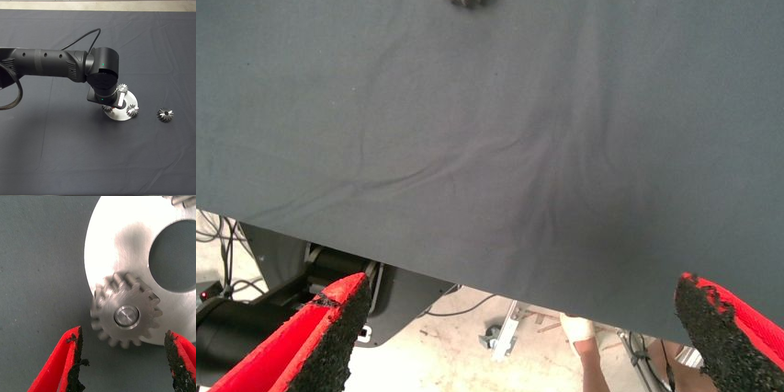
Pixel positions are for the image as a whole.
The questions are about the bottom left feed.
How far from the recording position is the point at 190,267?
0.445ft

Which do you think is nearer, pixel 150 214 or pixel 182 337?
pixel 182 337

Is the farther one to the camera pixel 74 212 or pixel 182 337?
pixel 74 212

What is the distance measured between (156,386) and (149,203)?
15.5 centimetres

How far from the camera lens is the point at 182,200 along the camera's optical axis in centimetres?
11.1

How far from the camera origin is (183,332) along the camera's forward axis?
0.15 metres

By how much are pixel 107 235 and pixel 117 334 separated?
0.07 m

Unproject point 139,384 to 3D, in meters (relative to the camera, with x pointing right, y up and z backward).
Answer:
(0.038, -0.083, -0.167)

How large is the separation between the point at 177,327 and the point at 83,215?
111 mm

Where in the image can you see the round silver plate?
[108, 248]

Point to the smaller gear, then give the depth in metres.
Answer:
[126, 316], 0.104 metres

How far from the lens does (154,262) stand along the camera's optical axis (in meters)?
0.13

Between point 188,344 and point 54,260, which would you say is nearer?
point 188,344

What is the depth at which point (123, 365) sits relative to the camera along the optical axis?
0.527 ft

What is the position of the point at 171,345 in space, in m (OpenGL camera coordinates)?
(0.035, -0.024, -0.086)

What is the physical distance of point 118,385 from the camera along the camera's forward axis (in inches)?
6.57

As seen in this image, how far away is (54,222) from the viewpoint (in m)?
0.13

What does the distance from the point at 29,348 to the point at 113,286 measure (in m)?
0.10

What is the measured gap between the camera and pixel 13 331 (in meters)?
0.15
